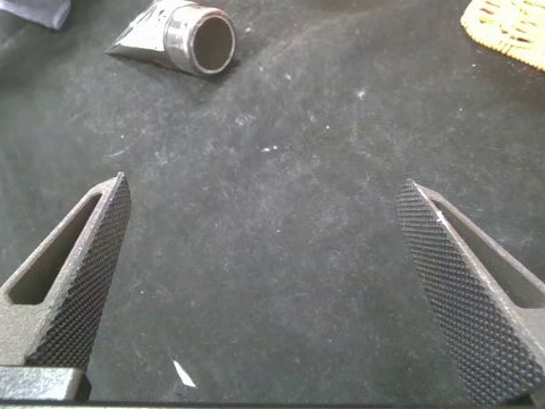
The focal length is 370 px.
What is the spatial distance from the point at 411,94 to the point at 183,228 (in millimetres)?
171

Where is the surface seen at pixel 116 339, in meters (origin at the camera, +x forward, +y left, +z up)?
(0.220, 0.097, -0.084)

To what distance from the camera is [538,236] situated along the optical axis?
197 mm

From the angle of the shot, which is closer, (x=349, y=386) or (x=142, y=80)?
(x=349, y=386)

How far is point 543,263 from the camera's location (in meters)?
0.19

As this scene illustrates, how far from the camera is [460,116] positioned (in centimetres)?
23.3

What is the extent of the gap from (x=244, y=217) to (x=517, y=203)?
14.9 centimetres

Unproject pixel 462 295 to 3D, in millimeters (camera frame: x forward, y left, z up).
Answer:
(95, -47, -23)

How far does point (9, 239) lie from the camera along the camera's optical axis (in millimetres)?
270

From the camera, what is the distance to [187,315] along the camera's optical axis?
8.55 inches

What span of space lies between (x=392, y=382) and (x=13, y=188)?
12.35 inches

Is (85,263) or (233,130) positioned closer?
(85,263)

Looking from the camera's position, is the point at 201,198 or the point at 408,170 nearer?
the point at 408,170

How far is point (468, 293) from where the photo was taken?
9.3 cm

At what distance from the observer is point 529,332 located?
0.08m

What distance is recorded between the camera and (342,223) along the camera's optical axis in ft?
0.72

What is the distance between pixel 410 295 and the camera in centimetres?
19.7

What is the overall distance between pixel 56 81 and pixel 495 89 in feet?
1.18

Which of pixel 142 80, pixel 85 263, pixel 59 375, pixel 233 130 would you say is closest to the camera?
pixel 59 375

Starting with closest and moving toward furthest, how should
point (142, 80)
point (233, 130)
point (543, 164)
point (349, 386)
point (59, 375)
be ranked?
point (59, 375) < point (349, 386) < point (543, 164) < point (233, 130) < point (142, 80)

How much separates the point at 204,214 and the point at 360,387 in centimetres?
13.5

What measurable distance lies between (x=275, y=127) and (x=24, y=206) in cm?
21.2

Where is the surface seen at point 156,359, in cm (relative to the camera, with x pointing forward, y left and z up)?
(21.0, 6.9, -9.2)
